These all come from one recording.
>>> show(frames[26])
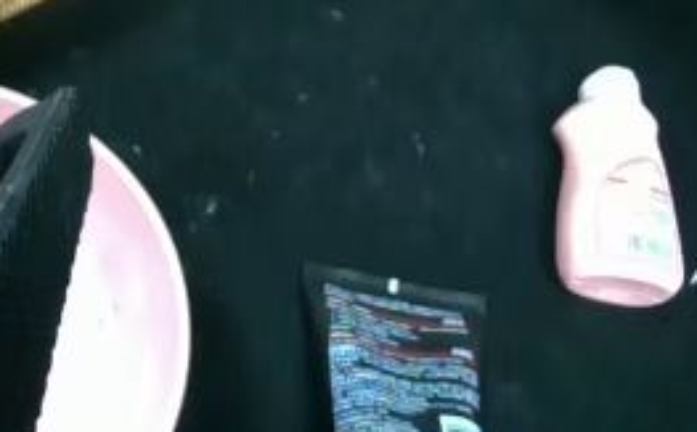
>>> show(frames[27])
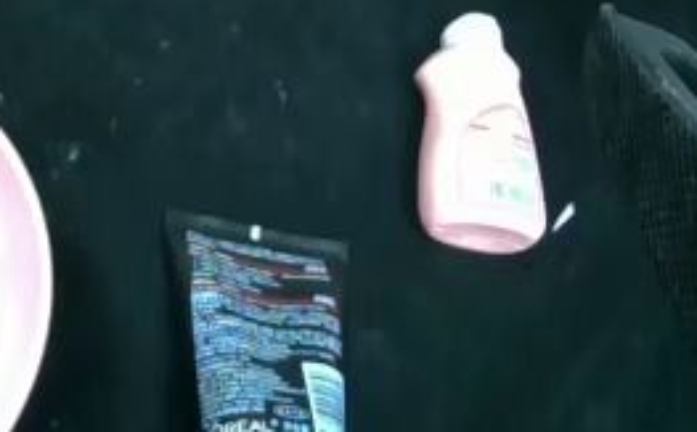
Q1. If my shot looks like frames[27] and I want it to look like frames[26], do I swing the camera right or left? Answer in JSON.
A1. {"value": "left"}

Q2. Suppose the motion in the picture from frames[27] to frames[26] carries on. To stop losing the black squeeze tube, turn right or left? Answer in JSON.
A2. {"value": "right"}

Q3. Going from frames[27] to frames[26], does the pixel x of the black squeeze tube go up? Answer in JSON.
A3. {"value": "yes"}

